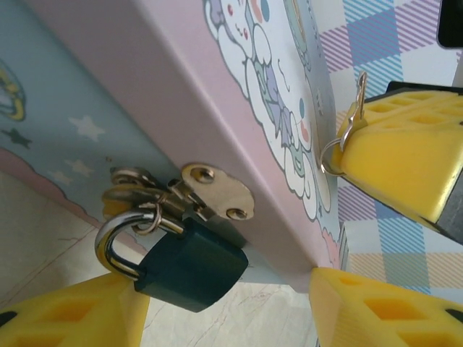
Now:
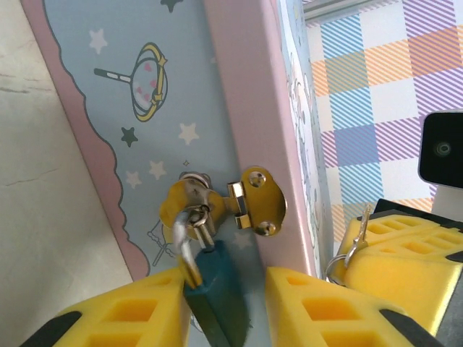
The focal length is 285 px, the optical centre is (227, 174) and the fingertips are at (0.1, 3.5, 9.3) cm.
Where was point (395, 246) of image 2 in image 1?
[400, 121]
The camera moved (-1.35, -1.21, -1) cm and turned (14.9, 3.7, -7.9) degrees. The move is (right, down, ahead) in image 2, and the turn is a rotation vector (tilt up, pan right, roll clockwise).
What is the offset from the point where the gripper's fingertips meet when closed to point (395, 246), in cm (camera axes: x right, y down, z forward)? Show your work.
Match in image 1: (400, 121)
Lens distortion: small
Corrected for the turn = (400, 121) rotated by (-14.9, -3.7, 7.9) degrees = (376, 218)
Shift in y = 218 - 246 = -28 px
Pixels from centre = 218 - 174 = 44 px
Depth = (focal length * move down - pixels from centre * move ahead) / shift = (285 * (-1.21) - 44 * (-1)) / (-28) = (-344.85 - (-44)) / (-28) = -300.85 / (-28) = 10.7 cm
Right of the camera = (x - centre x) * depth / focal length = (395 - 227) * 10.7 / 285 = 6.3 cm
Down from the camera = (y - centre y) * depth / focal length = (246 - 174) * 10.7 / 285 = 2.7 cm
From the fingertips = (right, down, depth) - fingertips = (6.3, 2.7, 10.7) - (0.1, 3.5, 9.3) = (6.2, -0.8, 1.4) cm
Between the fingers? no
